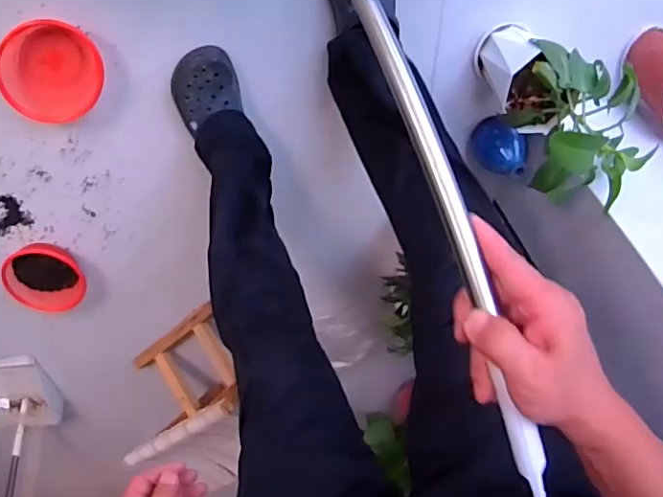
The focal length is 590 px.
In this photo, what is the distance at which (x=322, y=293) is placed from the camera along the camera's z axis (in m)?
1.234

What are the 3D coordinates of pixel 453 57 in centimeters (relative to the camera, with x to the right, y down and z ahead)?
(21.3, -31.4, 94.5)

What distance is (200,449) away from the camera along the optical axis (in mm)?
1121

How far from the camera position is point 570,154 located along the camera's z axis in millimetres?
727

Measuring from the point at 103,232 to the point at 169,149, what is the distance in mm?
238

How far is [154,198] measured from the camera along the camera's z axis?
1.033m

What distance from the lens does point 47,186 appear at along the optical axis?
974mm

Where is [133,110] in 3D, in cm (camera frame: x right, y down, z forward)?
(-32.3, -22.2, 90.5)

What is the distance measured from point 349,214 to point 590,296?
18.86 inches

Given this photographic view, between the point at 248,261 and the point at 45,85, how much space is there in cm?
43.0

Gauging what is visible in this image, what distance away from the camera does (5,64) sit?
2.524 ft

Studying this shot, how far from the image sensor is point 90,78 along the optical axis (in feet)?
2.638

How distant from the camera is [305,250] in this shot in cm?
116.0

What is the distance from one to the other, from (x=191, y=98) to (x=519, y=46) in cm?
52.4

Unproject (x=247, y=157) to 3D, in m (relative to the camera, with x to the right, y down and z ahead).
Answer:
(-0.124, -0.135, 0.859)

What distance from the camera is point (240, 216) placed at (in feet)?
2.566

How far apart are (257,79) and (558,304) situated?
703 mm
